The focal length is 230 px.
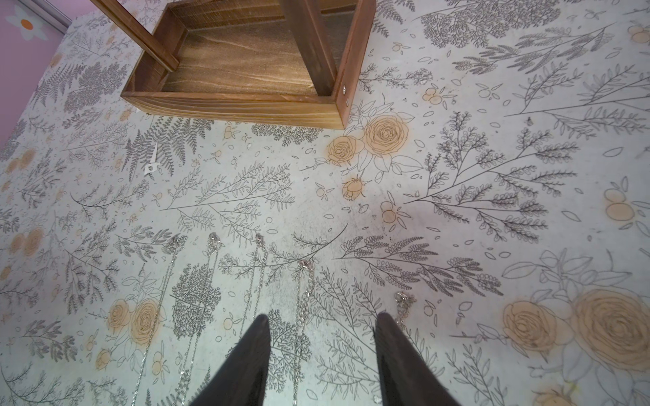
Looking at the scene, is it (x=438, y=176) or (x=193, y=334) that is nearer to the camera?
(x=438, y=176)

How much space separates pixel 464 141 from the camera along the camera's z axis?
0.18m

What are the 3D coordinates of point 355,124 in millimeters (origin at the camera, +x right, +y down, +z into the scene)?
(31, -66, 209)

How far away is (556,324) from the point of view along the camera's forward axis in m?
0.13

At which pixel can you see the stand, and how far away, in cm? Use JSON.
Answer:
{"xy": [245, 101], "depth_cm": 21.4}

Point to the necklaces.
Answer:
(303, 267)

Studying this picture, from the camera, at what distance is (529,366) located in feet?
0.43

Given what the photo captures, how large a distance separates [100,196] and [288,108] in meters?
0.28

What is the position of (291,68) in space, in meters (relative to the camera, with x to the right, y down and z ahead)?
(-0.033, -0.140, 0.256)

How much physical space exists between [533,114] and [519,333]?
0.14 metres

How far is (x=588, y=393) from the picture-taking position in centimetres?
12.0

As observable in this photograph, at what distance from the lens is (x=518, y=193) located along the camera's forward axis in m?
0.16

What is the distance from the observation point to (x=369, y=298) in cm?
16.5

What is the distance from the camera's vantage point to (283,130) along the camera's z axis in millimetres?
232

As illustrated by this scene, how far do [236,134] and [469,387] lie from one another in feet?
0.91

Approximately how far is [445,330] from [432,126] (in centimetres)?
14.3

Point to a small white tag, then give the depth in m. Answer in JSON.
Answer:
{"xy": [152, 165], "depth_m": 0.275}

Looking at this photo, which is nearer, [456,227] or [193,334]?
[456,227]

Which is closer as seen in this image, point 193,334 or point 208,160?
point 193,334

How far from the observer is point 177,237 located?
9.16 inches
